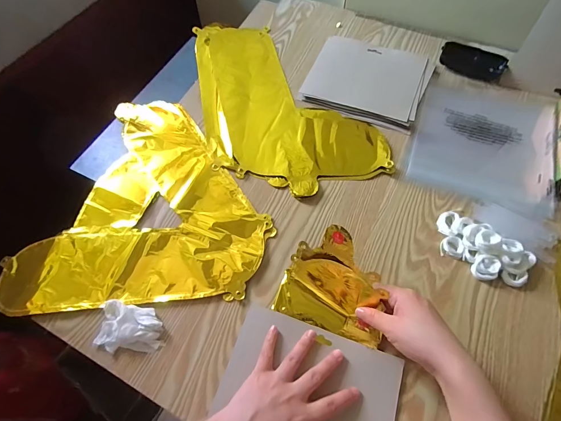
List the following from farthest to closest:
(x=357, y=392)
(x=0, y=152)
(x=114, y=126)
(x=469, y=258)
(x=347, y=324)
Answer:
(x=0, y=152) > (x=114, y=126) > (x=469, y=258) > (x=347, y=324) > (x=357, y=392)

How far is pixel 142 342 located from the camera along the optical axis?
15.22 inches

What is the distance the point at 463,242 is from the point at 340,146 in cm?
22.8

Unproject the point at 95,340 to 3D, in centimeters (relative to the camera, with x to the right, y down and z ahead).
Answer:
(-23.5, 16.4, 38.6)

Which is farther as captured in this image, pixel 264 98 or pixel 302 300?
pixel 264 98

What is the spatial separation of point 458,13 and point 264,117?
0.439 meters

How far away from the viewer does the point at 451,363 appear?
306 millimetres

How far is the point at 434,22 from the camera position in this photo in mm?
675

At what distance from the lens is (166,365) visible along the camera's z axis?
0.381 m

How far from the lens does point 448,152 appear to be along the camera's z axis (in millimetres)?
545

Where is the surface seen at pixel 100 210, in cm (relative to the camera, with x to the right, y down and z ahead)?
(-27.9, 0.0, 47.0)

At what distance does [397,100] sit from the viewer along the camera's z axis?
58.2cm

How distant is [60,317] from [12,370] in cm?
58.3

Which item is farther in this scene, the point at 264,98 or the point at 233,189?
the point at 264,98

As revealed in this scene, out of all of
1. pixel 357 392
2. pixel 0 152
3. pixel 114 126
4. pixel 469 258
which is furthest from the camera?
pixel 0 152

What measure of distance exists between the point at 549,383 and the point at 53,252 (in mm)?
652

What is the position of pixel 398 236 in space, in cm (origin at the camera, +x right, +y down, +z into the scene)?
(16.7, 3.7, 46.8)

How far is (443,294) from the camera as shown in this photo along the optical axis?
1.415 ft

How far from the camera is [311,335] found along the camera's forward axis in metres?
0.391

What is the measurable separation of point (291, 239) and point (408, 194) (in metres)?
0.196

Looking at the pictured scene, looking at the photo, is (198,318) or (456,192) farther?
(456,192)

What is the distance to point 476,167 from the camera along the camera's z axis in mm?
526

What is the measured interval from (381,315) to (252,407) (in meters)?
0.171
